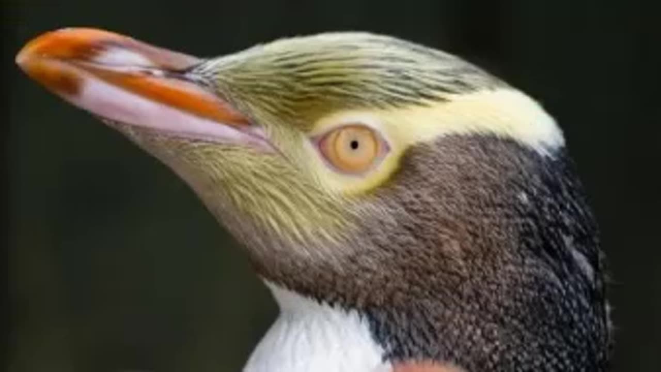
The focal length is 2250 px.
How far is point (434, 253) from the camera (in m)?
0.604
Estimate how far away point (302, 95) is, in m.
0.609
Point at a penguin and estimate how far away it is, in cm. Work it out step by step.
Position in the image: (367, 195)
Edge pixels: (48, 33), (608, 320)
Size in the image = √((608 - 48)² + (320 - 33)²) = 629 px
Actual size ≈ 17.0 cm
Depth = focal length · actual size / size in the image = 2250 · 17.0 / 629 = 60.8 cm
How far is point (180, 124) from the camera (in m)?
0.607
